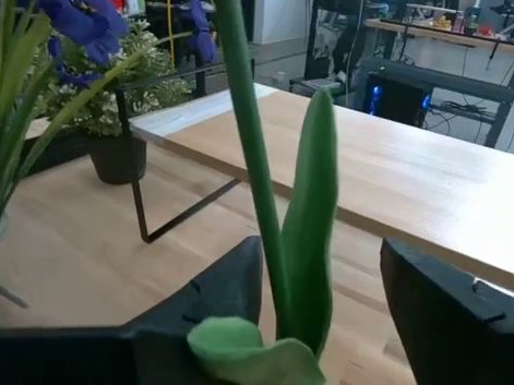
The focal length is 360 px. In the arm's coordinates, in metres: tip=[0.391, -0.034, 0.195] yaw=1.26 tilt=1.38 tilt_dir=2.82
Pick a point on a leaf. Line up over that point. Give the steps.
Leaf: at (307, 227)
Where the gripper would land: (327, 249)
Offset right in the image ≈ -0.006 m
Offset up in the image ≈ 0.000 m
Image right, in the arm's axes = (cos(yaw), sin(yaw)) = (cos(1.26), sin(1.26)) = (0.306, 0.952)
Image up, in the arm's axes = (-sin(yaw), cos(yaw)) = (-0.952, 0.306)
Move = offset right × image right + offset up × image up = -0.006 × (0.306, 0.952) + 0.000 × (-0.952, 0.306) = (-0.002, -0.006) m
New position = tip + move = (0.391, -0.034) + (-0.002, -0.006) = (0.389, -0.040) m
Distance to move = √((-0.002)² + (-0.006)²) = 0.006 m
Lined up before the move (within 0.02 m)? 0.006 < 0.02, so yes
